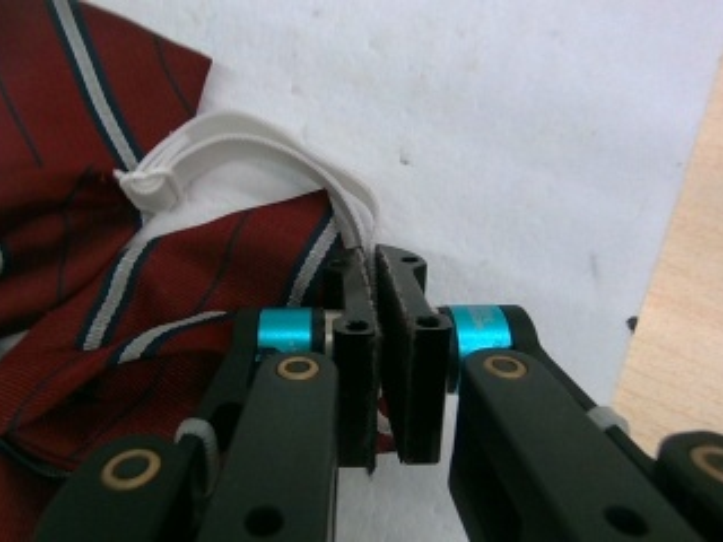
Depth estimate for pixel (x=247, y=132), please. (in cm) Return JSON.
=> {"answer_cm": 11.2}
Has the red cloth near (x=68, y=296) got more than 20 cm of space between it and the camera? Return JSON.
=> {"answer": false}
In this picture, how far from the camera is pixel (x=590, y=46)? (in cm) Return JSON.
=> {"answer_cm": 12.5}
How far away from the viewer does pixel (x=224, y=260) sit? (in cm) Return JSON.
=> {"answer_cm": 10.8}
Estimate how far from the lens pixel (x=10, y=93) is. (in cm) Return JSON.
=> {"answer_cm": 10.7}
How far off is pixel (x=96, y=353) from whoever took this picture? (in cm) Return JSON.
=> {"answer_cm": 9.9}
